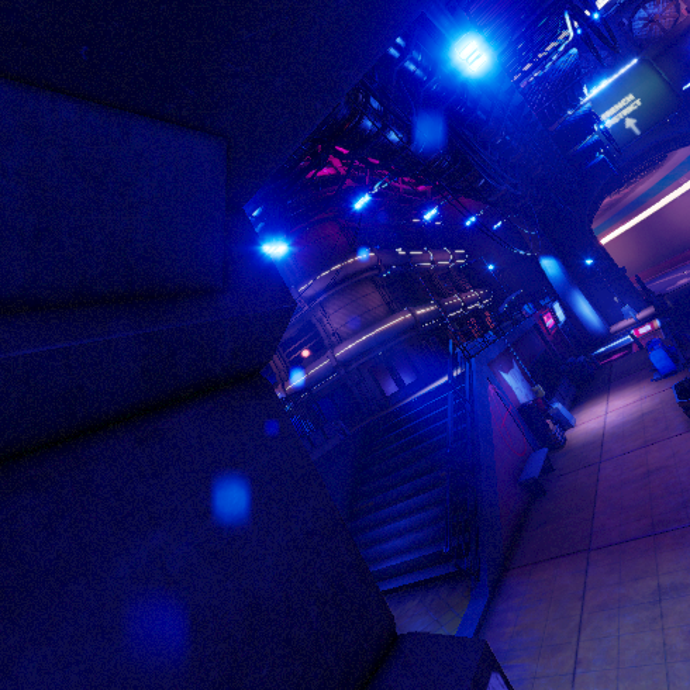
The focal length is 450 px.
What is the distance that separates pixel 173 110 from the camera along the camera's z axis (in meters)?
2.29

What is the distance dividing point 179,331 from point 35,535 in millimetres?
1144

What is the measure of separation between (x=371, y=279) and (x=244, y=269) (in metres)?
26.7

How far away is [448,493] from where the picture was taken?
12.4 m

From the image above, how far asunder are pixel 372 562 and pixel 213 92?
1615cm

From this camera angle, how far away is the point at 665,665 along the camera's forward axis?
7.07m

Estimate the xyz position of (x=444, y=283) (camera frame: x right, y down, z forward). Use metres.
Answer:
(8.86, -5.67, 40.34)

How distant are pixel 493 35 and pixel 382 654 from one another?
15058mm

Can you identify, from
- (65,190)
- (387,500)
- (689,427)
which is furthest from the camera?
(387,500)

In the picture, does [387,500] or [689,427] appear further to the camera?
[387,500]

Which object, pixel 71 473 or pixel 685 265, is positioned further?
pixel 685 265

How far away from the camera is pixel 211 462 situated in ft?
8.52

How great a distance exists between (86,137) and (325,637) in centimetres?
285

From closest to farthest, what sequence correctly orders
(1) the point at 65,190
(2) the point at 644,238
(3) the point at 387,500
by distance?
1. (1) the point at 65,190
2. (3) the point at 387,500
3. (2) the point at 644,238

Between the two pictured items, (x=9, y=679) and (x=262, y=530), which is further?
(x=262, y=530)

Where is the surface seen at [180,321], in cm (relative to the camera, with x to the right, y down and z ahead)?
(-95, -14, 259)

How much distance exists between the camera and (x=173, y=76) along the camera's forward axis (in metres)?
2.09

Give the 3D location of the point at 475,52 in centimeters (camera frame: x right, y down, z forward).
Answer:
(172, -388, 568)

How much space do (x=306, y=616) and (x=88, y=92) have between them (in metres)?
2.86

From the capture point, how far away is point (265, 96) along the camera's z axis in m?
2.54

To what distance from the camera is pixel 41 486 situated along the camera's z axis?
76.8 inches

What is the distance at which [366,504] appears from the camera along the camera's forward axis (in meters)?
17.8

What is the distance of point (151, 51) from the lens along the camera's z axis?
6.26 ft
